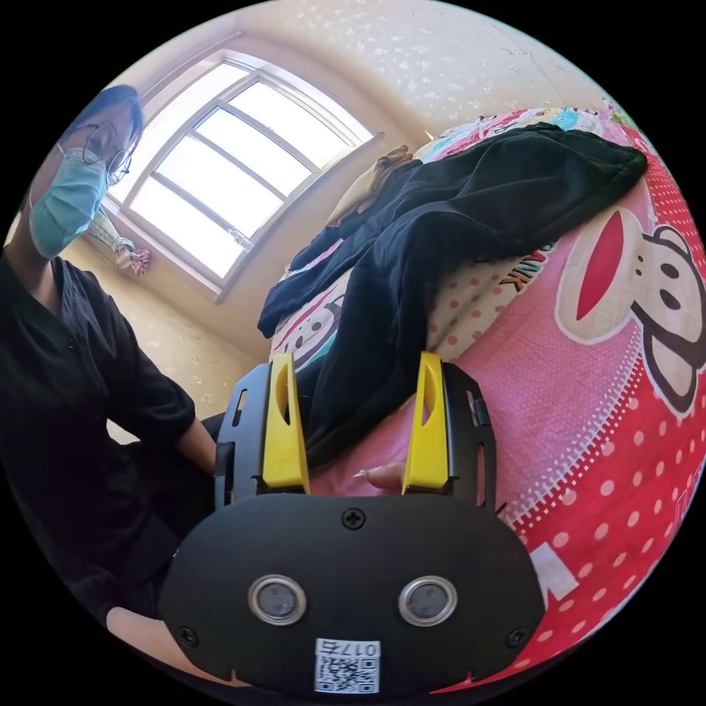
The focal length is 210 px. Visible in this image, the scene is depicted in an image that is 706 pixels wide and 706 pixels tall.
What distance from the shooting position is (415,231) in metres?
0.141

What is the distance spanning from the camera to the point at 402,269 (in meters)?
0.145

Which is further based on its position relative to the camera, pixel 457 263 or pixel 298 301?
pixel 298 301

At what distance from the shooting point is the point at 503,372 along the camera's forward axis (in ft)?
0.362

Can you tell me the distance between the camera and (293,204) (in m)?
1.241

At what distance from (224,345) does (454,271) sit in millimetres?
1802

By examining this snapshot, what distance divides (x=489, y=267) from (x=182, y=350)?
5.148 ft

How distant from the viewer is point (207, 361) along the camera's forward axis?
123.9 cm

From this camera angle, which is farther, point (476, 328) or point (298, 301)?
point (298, 301)

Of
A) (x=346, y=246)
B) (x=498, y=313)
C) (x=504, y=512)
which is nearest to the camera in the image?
(x=504, y=512)

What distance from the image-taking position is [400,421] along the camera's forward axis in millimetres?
144

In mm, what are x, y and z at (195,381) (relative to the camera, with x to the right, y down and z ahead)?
(-965, 120, 1025)

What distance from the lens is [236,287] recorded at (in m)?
1.414

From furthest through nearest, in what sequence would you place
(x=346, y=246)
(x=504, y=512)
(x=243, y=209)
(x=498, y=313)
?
(x=243, y=209)
(x=346, y=246)
(x=498, y=313)
(x=504, y=512)

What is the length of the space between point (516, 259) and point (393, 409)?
0.593 ft

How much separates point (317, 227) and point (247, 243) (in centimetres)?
54.9

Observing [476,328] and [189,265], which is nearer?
[476,328]

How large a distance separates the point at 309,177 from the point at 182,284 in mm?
1312

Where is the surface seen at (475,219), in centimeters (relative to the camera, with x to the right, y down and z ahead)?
(11.8, -13.8, 15.2)

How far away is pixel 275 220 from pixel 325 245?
100.1 cm

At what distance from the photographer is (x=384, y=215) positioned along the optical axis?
0.347 meters

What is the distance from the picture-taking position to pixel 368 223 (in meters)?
0.409

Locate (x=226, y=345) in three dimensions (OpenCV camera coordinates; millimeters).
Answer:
(-1087, -137, 1544)
